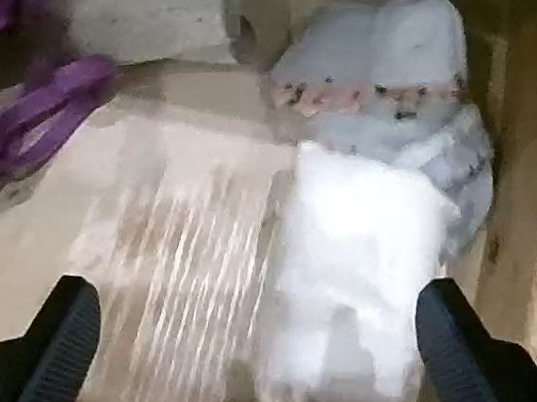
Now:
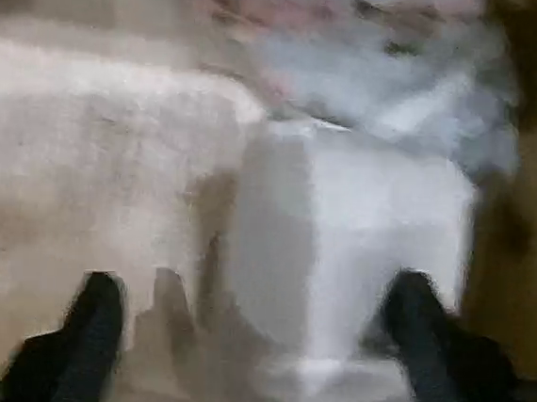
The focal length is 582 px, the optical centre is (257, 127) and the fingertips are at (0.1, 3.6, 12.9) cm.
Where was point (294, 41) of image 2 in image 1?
[336, 114]
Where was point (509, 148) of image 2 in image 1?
[486, 187]
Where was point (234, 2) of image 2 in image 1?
[299, 91]
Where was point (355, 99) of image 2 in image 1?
[376, 149]
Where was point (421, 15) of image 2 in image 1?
[417, 93]
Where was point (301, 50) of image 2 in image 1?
[341, 120]
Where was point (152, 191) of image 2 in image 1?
[237, 220]
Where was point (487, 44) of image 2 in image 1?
[463, 114]
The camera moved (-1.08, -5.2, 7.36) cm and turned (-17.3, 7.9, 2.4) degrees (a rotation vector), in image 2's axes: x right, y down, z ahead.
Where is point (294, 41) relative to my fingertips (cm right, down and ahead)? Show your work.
Match in image 1: (336, 114)
Lens distortion: small
Without the rotation = (336, 114) rotated by (17.3, -7.9, -2.4) degrees = (252, -70)
Parallax in y = -70 - 41 = -111 px
Pixels from centre = -70 - 127 = -197 px
Depth = (focal length * move down - pixels from centre * move ahead) / parallax = (582 * (-5.2) - (-197) * 7.36) / (-111) = (-3026.4 - (-1449.92)) / (-111) = -1576.48 / (-111) = 14.2 cm
Right of the camera = (x - centre x) * depth / focal length = (294 - 257) * 14.2 / 582 = 0.9 cm
Down from the camera = (y - centre y) * depth / focal length = (41 - 127) * 14.2 / 582 = -2.1 cm
From the fingertips = (right, down, depth) - fingertips = (0.9, -2.1, 14.2) - (0.1, 3.6, 12.9) = (0.8, -5.7, 1.3) cm
Between the fingers? no
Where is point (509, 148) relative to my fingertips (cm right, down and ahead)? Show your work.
Match in image 1: (486, 187)
Lens distortion: large, but it mostly cancels out here
Without the rotation = (486, 187) rotated by (17.3, -7.9, -2.4) degrees = (399, 3)
Parallax in y = 3 - 148 = -145 px
Pixels from centre = 3 - 127 = -124 px
Depth = (focal length * move down - pixels from centre * move ahead) / parallax = (582 * (-5.2) - (-124) * 7.36) / (-145) = (-3026.4 - (-912.64)) / (-145) = -2113.76 / (-145) = 14.6 cm
Right of the camera ~ 6.8 cm
Down from the camera ~ 0.6 cm
From the fingertips = (right, down, depth) - fingertips = (6.8, 0.6, 14.6) - (0.1, 3.6, 12.9) = (6.7, -3.0, 1.7) cm
Between the fingers? no
